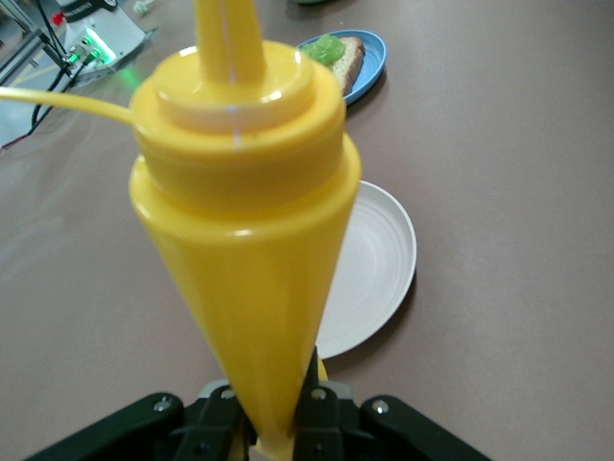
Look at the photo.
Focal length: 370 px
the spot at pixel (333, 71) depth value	53.4 centimetres
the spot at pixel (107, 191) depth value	59.5 centimetres
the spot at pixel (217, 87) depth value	6.5 centimetres
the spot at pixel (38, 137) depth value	83.4 centimetres
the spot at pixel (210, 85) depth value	6.6 centimetres
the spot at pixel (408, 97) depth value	47.9 centimetres
